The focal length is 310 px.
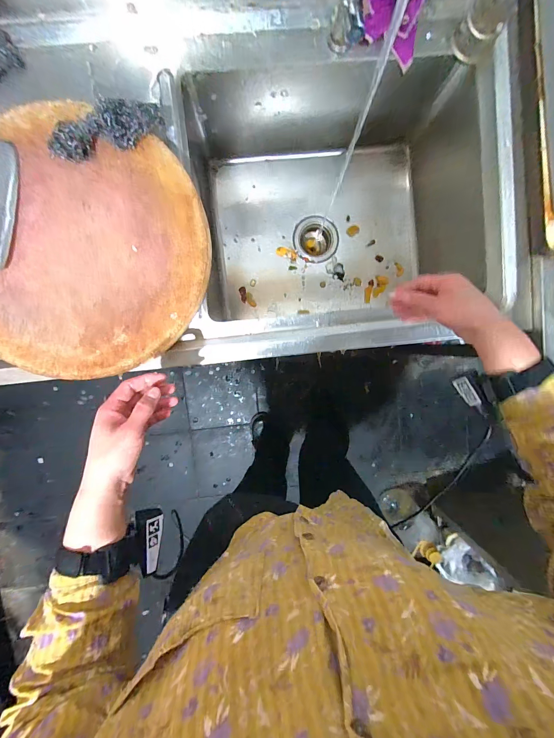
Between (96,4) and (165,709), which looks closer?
(165,709)

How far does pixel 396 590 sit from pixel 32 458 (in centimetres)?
166.3

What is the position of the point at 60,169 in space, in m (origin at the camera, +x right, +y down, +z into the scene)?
(-0.331, -0.306, 0.469)

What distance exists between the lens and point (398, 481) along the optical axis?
1.37 meters

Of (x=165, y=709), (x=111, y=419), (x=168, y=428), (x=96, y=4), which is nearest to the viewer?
(x=165, y=709)

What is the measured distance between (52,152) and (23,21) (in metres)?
0.22

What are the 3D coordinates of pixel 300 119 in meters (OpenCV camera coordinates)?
(0.049, -0.514, 0.630)

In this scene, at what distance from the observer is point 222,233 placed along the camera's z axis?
75.3 cm

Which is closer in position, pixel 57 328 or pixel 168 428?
pixel 57 328

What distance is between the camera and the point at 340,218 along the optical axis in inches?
30.18

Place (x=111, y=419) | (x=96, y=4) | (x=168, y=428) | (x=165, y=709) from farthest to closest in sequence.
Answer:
(x=168, y=428), (x=96, y=4), (x=111, y=419), (x=165, y=709)

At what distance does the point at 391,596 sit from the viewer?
0.671ft

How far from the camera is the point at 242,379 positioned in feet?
4.34

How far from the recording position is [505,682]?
162 millimetres

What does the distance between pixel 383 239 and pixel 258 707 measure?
2.768 feet

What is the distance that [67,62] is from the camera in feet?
1.68

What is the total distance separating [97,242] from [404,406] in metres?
1.27

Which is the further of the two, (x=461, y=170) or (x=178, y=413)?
(x=178, y=413)

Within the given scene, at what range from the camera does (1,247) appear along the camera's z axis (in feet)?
1.55

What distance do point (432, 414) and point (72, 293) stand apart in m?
1.36

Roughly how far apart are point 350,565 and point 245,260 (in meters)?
0.69

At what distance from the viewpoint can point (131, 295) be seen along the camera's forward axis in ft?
1.60

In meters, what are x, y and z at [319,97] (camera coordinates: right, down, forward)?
(0.080, -0.518, 0.584)
